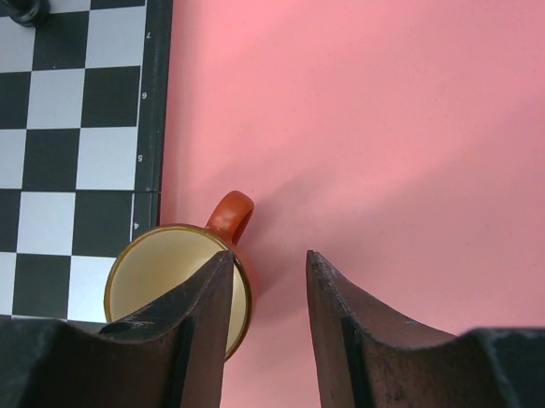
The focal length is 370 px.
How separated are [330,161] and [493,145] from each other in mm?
84

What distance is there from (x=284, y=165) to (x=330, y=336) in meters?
0.131

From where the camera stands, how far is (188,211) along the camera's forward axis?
0.210 m

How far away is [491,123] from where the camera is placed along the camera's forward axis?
190 mm

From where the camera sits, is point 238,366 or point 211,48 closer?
point 238,366

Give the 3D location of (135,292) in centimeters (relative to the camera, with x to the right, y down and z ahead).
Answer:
(-5.9, 3.8, 15.6)

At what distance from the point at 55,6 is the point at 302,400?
0.881 feet

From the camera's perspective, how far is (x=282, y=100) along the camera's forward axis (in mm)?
209

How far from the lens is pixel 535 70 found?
0.189 metres

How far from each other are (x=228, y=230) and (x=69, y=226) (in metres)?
0.105

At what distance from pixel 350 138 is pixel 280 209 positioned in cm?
5.4

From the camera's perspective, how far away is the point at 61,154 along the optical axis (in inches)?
8.28

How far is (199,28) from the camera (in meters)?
0.222

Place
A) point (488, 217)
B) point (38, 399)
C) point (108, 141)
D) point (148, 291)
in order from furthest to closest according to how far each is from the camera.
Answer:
1. point (108, 141)
2. point (488, 217)
3. point (148, 291)
4. point (38, 399)

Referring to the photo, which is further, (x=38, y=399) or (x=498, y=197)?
(x=498, y=197)

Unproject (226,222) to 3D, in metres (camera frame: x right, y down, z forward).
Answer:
(-0.020, 0.008, 0.160)

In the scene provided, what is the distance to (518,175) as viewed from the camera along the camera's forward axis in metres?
0.186

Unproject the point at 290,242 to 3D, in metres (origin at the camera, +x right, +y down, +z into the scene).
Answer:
(0.010, 0.021, 0.200)

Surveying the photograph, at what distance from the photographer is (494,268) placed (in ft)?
0.600

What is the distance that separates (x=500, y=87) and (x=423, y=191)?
68 millimetres

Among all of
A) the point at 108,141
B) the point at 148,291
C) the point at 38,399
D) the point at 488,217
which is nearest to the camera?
the point at 38,399

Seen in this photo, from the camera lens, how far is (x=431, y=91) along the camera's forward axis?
19.7 cm

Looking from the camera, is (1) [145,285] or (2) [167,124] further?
(2) [167,124]
